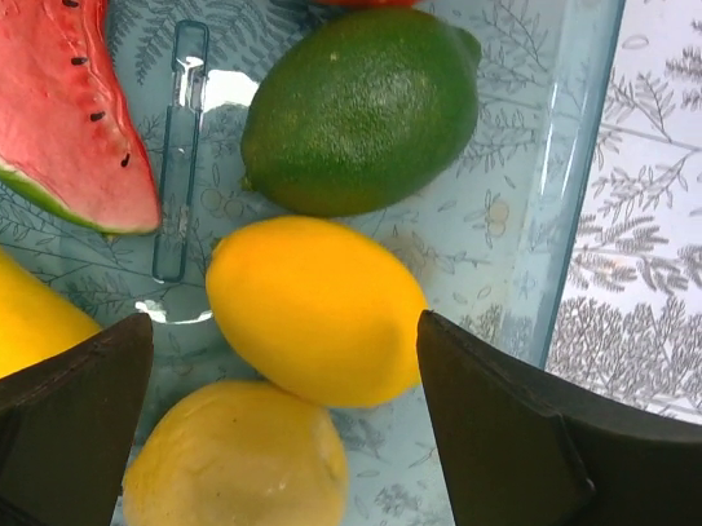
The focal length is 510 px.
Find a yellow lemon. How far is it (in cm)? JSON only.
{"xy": [312, 301], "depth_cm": 16.5}
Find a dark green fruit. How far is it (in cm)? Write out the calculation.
Location: (363, 111)
Opposite edges: (251, 106), (476, 117)
Apparent size = √((476 − 251)² + (117 − 106)²) = 225 px
True size ≈ 7.5 cm
Distance = focal length × true size ÷ apparent size = 510 × 7.5 ÷ 225 = 17.0 cm
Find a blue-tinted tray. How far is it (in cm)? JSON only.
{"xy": [485, 234], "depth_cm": 23.0}
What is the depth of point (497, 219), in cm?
22.9
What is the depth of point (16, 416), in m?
0.077
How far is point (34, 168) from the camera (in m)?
0.172
